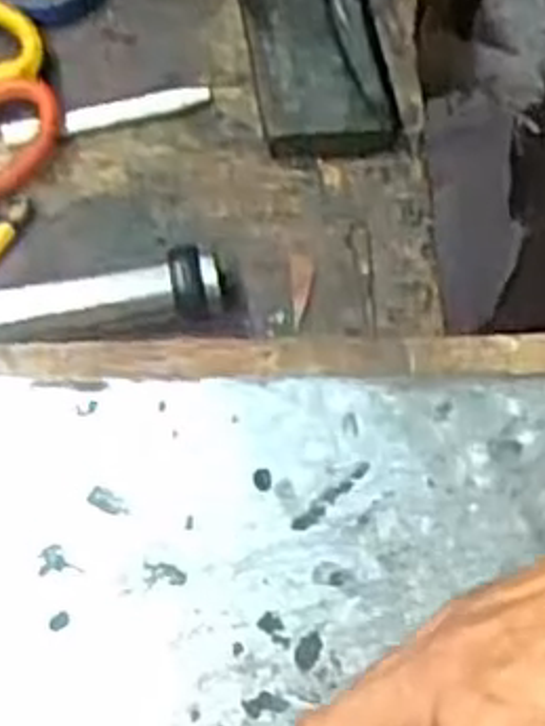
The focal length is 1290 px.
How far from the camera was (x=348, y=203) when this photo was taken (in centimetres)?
53.8

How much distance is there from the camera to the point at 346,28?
1.879ft

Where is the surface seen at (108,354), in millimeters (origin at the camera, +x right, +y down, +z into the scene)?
(-58, -2, 467)

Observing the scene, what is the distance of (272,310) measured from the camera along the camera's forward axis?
20.00 inches

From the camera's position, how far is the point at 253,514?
0.44 meters

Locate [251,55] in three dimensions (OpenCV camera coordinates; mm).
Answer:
(-8, -128, 563)

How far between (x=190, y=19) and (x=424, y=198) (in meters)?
0.13

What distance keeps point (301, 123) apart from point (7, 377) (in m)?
0.16

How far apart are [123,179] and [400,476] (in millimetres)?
182

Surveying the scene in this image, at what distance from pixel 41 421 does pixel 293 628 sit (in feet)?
0.38

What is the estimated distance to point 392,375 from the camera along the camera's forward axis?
457 mm

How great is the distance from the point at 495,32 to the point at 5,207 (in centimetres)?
48.9

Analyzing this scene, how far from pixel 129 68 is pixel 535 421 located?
0.799 ft

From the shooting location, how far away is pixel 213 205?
0.53 m

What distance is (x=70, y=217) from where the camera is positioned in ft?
1.73

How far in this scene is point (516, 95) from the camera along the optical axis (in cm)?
84.0

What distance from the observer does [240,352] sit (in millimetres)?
467

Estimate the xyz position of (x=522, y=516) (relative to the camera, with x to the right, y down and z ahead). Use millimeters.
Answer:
(85, 52, 429)
